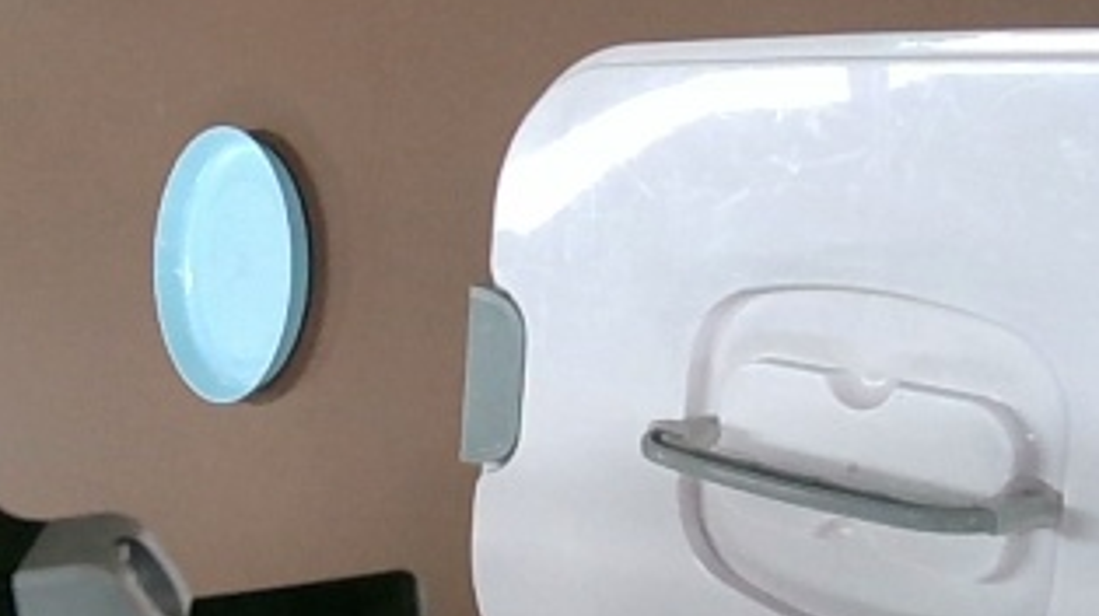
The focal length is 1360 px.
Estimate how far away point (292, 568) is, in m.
0.887
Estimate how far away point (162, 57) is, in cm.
102.4
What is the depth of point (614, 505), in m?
0.450
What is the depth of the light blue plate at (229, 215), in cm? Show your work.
Real span: about 18.4 cm
Edges: (232, 127), (232, 400)
Apparent span = 400 - 127 = 273 px
Distance = focal length * real span / apparent span = 1360 * 18.4 / 273 = 91.7 cm
